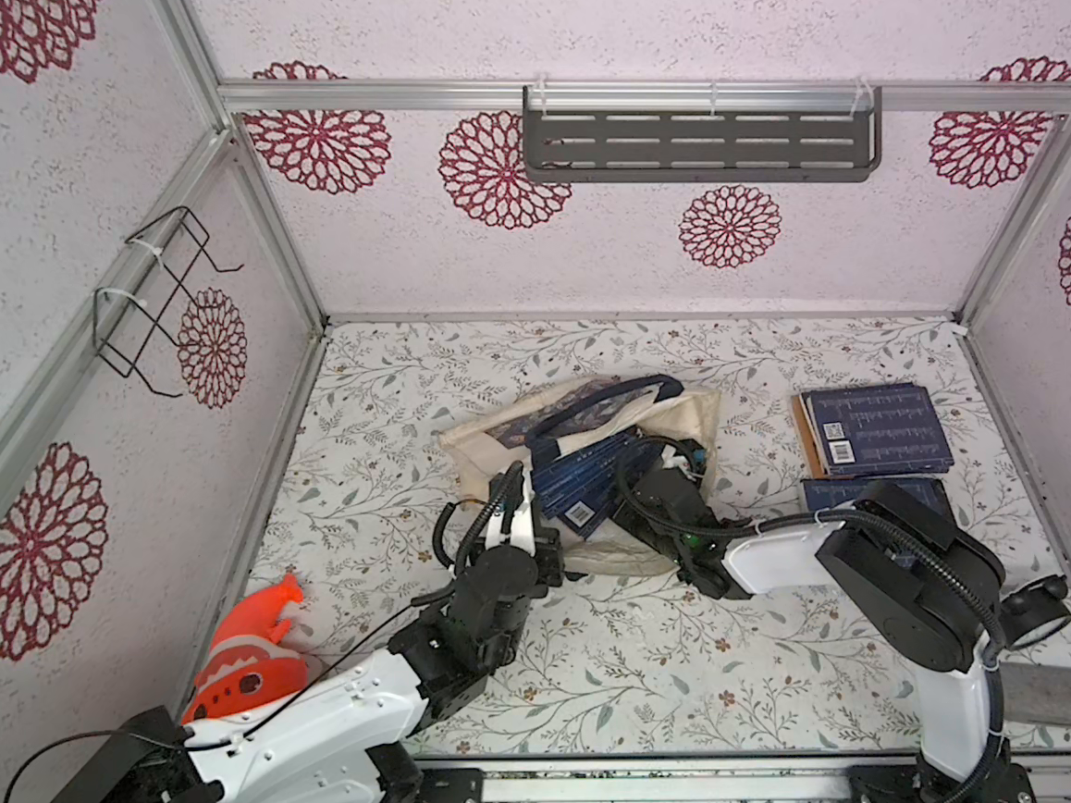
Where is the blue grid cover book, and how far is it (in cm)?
(894, 428), 101.4 cm
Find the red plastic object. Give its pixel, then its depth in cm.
(249, 668), 76.6 cm
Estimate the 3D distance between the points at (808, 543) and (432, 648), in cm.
35.0
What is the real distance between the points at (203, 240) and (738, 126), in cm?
71.7
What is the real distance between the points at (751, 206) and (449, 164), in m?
0.48
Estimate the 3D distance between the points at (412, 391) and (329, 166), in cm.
36.9
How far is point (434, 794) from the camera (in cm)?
75.7
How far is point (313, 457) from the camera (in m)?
1.05
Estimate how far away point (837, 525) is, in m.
0.58
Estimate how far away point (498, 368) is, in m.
1.16
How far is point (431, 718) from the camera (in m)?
0.60
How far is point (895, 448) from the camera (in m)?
1.00
